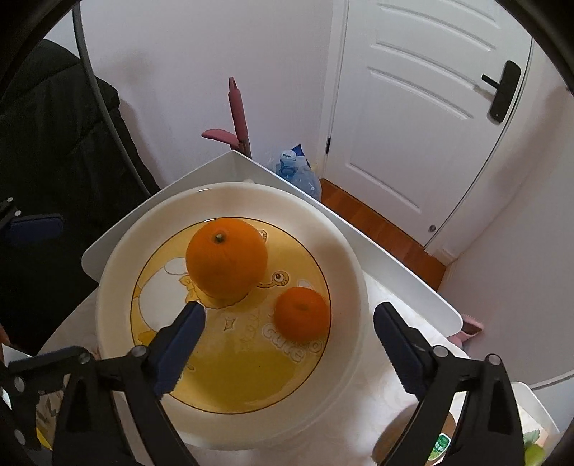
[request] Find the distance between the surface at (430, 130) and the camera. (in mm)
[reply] 666 millimeters.
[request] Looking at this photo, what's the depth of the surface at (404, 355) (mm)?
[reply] 73 millimeters.
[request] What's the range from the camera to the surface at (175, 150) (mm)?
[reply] 571 millimeters.
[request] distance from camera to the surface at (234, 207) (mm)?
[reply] 187 millimeters.
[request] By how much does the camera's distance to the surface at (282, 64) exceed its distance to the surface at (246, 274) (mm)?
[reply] 478 millimeters.
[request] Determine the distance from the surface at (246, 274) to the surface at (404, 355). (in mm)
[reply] 98 millimeters.
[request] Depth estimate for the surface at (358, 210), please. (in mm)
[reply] 1195 millimeters.
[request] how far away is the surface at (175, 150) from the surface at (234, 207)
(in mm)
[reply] 550 millimeters.
